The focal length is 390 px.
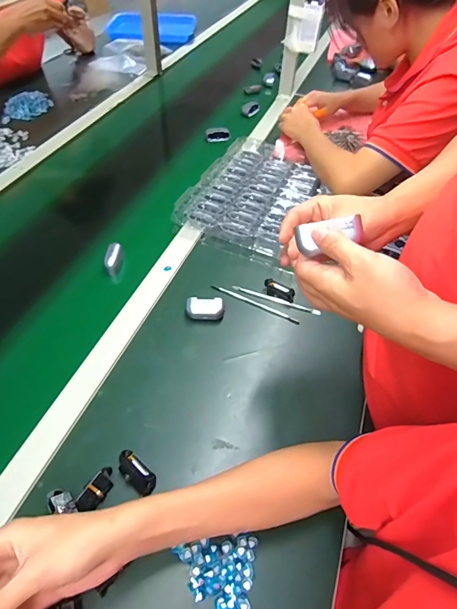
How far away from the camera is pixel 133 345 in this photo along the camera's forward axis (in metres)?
0.578

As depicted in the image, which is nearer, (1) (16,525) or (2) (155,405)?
(1) (16,525)

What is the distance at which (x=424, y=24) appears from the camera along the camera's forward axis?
724 mm

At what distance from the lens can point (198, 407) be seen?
0.527 m

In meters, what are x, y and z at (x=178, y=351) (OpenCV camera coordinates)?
(-0.075, 0.071, 0.580)

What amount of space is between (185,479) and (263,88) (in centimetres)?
122.2

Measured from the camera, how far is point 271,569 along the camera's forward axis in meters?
0.412

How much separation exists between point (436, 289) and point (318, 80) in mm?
1310

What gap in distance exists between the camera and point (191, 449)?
1.601 ft

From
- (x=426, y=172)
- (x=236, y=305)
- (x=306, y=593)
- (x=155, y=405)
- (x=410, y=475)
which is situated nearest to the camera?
(x=410, y=475)

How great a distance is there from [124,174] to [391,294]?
51.40 inches

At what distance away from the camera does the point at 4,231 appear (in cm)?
98.4

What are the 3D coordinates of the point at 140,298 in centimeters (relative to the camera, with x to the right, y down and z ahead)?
(-14.4, -0.9, 63.5)

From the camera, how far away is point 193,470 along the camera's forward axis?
1.533 feet

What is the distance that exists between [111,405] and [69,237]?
0.933 meters

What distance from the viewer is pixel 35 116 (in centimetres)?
104.4

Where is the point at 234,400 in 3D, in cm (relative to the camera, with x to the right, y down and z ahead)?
(0.8, 13.4, 54.0)

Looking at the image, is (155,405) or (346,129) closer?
(155,405)

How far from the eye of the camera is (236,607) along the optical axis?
38.4 cm

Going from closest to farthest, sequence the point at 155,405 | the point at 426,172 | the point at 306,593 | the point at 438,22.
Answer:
the point at 306,593, the point at 426,172, the point at 155,405, the point at 438,22

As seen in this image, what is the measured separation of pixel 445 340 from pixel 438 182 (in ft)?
0.807

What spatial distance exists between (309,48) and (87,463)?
1.133 metres

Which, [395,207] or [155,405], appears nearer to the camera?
[395,207]
